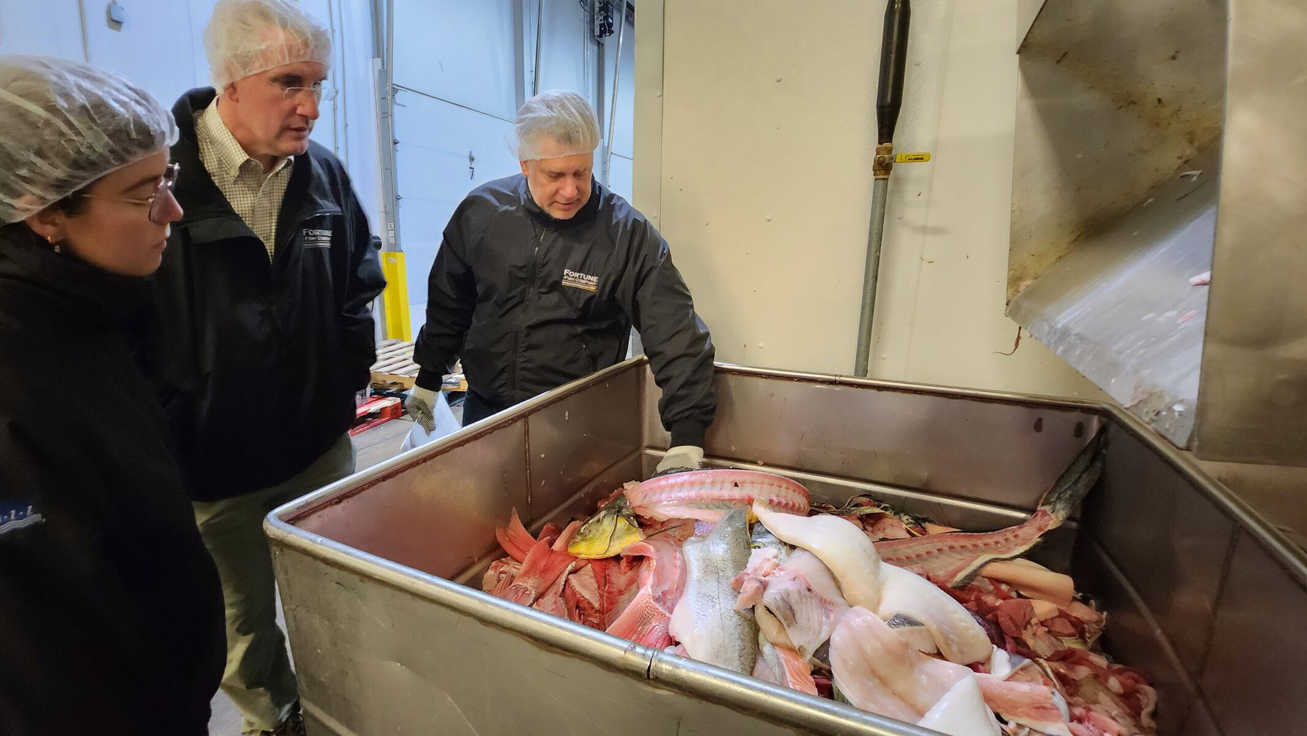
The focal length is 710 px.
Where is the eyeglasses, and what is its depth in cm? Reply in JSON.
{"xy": [153, 197], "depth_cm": 104.8}
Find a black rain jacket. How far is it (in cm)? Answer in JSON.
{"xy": [260, 323], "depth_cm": 130.6}
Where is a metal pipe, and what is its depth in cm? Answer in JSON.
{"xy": [872, 273], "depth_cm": 181.9}
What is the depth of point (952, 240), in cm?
180.4
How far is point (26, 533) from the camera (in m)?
0.891
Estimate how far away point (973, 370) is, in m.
1.853
